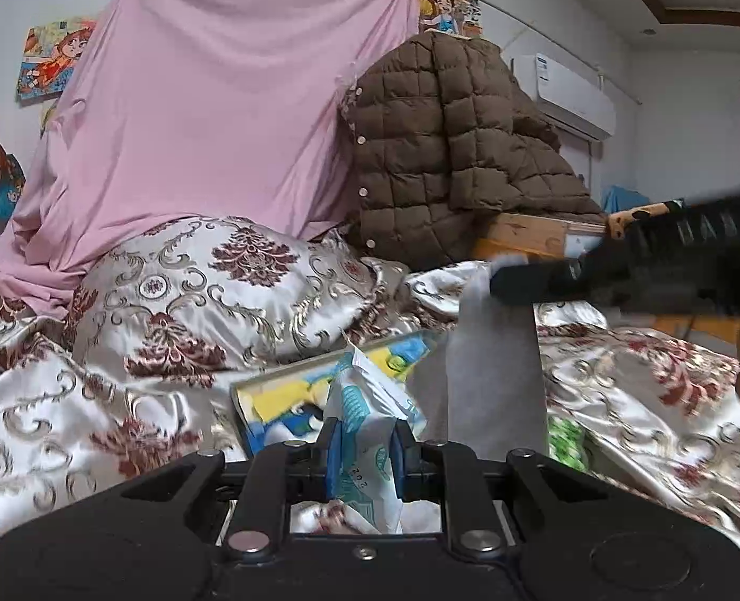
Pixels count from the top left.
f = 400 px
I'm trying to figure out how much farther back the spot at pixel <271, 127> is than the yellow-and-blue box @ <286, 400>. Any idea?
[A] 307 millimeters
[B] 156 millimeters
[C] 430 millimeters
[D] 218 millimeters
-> C
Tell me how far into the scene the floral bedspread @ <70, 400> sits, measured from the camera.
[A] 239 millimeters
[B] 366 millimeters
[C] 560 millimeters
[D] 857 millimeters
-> B
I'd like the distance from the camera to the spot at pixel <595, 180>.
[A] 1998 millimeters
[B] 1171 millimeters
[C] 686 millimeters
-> A
